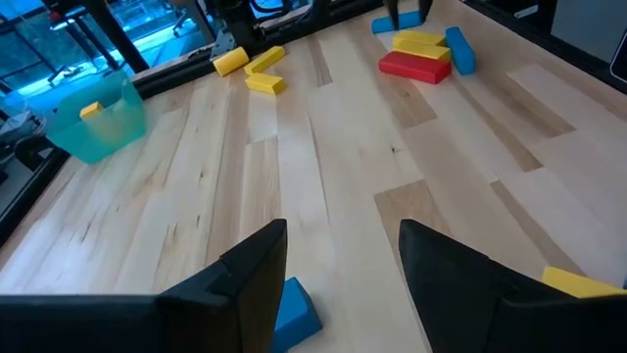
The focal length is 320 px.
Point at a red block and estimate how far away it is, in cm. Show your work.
Pixel: (412, 67)
Edge pixels: (380, 61), (449, 74)
Span in the image = √((449 − 380)² + (74 − 61)²) = 70 px
Actual span ≈ 9.0 cm
Distance = focal length × actual span ÷ span in the image = 320 × 9.0 ÷ 70 = 41.1 cm
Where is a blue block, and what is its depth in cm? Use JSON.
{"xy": [299, 324], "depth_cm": 19.9}
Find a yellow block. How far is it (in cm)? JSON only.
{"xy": [270, 57], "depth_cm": 55.6}
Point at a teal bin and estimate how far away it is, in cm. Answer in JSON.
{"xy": [90, 137], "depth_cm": 49.6}
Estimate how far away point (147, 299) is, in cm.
3.6
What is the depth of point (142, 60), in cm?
314.8
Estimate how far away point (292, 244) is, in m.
0.27
